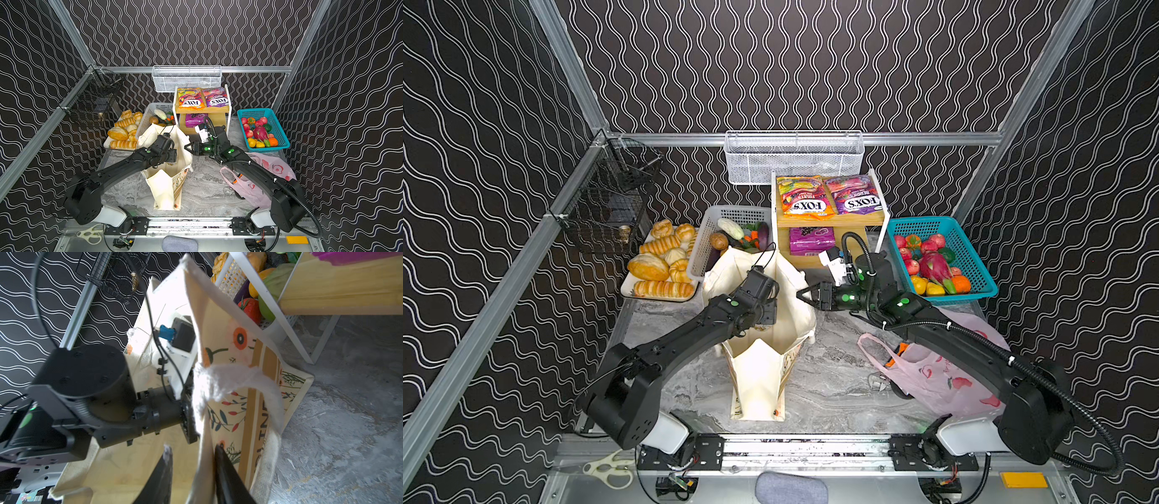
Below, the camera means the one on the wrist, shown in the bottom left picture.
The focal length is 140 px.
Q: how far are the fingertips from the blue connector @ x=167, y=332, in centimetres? 12.1
